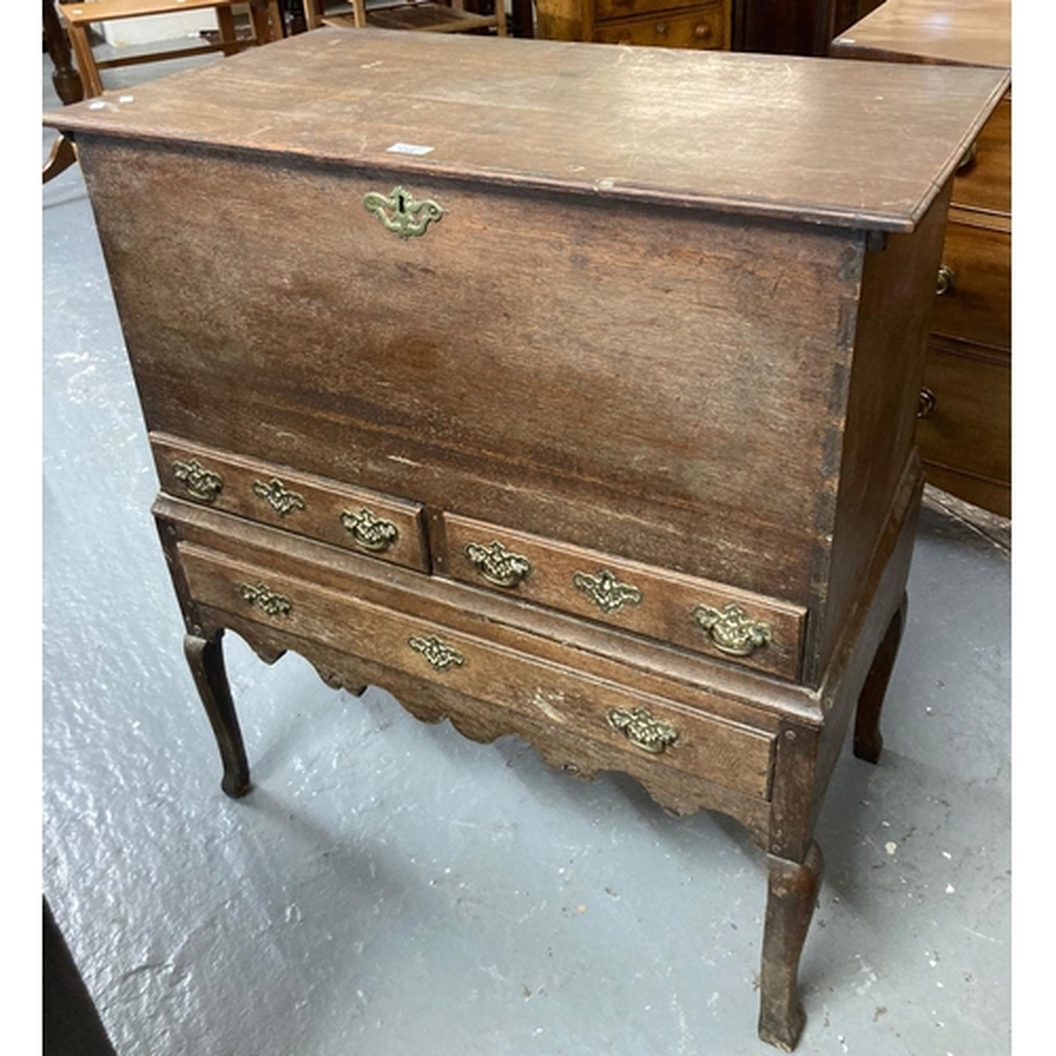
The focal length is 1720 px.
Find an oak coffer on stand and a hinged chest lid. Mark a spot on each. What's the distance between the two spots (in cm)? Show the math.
Oak coffer on stand: pixel (545, 393), depth ≈ 193.7 cm
Hinged chest lid: pixel (586, 123), depth ≈ 195.6 cm
Difference in the image plane ≈ 31.2 cm
Depth difference = 195.6 - 193.7 = 1.9 cm
Total distance = √(difference in the image plane² + depth difference²) = √(31.2² + 1.9²) = 31.3 cm
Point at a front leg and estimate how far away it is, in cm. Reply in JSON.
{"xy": [786, 945], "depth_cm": 213.4}
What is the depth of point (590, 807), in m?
2.60
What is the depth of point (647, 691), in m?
2.07
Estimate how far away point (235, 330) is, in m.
2.13
